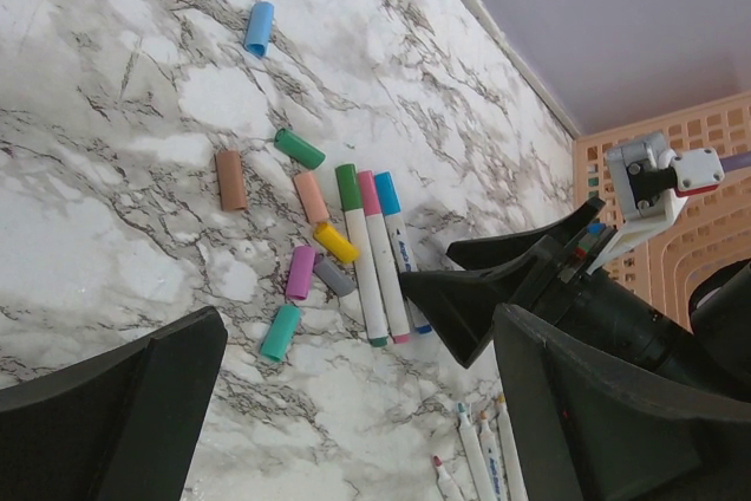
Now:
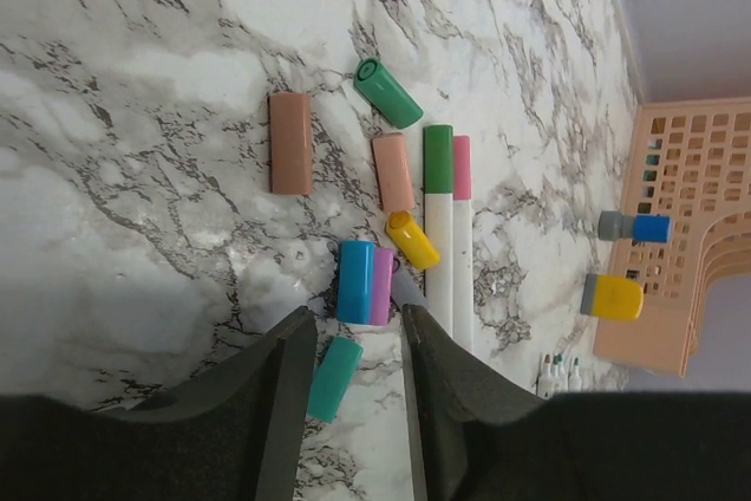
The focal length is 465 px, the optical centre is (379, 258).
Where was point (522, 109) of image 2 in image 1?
[430, 151]
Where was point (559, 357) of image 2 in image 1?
hidden
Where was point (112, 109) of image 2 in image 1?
[125, 168]
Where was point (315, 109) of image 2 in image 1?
[248, 161]
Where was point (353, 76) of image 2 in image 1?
[273, 140]
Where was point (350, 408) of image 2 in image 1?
[303, 361]
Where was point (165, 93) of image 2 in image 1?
[153, 158]
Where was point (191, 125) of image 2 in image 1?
[169, 174]
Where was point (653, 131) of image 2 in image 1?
[589, 159]
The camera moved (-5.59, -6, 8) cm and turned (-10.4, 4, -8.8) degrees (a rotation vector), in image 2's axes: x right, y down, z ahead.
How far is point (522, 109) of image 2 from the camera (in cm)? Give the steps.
In image 1: (430, 151)
Lens distortion: small
Corrected for the turn = (430, 151) rotated by (10.4, -4, 8.8) degrees = (423, 66)
Disparity in x = 423 − 522 = -99 px
Pixels from centre = 423 − 379 = 44 px
Depth = (focal length × move right − pixels from centre × move ahead) ÷ disparity = (465 × (-5.59) − 44 × 8) ÷ (-99) = (-2599.35 − 352) ÷ (-99) = -2951.35 ÷ (-99) = 29.8 cm
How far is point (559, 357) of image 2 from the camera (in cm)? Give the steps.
In image 1: hidden, so can't triangulate
Estimated depth ≈ 41.0 cm
